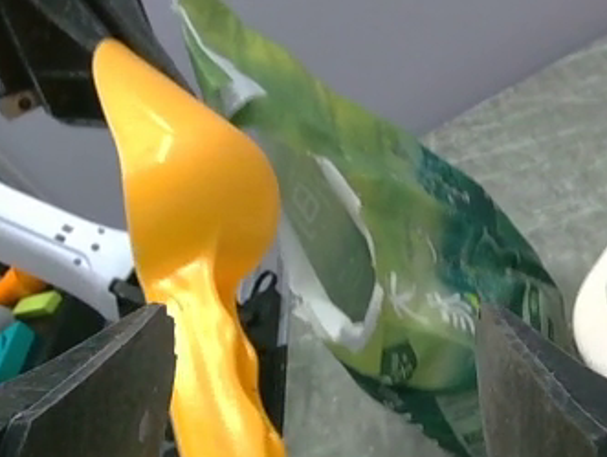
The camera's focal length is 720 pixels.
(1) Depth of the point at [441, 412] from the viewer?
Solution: 407 mm.
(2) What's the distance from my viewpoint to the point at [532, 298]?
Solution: The point at [532, 298] sits about 405 mm away.
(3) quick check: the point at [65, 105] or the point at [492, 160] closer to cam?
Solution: The point at [65, 105], it seems.
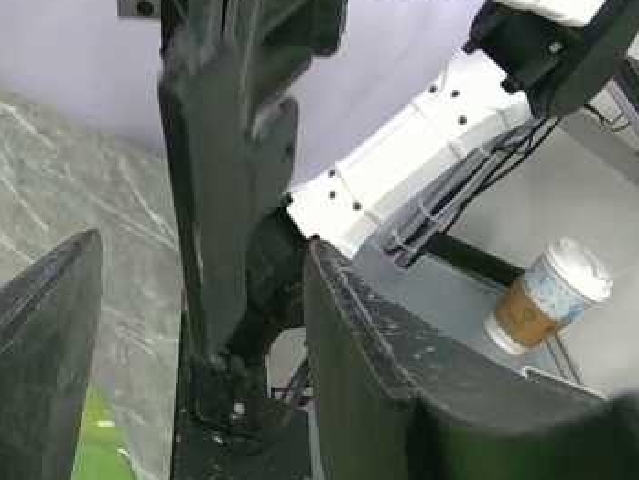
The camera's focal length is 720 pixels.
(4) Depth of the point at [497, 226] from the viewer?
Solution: 1074 mm.
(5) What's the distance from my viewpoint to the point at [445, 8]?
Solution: The point at [445, 8] sits about 774 mm away.
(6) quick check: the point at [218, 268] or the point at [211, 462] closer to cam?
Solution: The point at [218, 268], it seems.
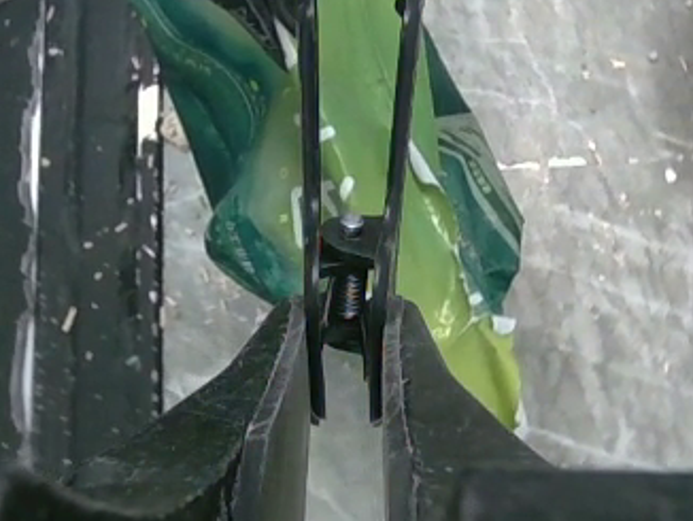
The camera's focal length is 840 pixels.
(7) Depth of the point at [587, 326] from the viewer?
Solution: 400 mm.
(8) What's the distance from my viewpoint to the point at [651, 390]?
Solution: The point at [651, 390] sits about 393 mm away.
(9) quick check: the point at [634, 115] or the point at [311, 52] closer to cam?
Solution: The point at [311, 52], it seems.
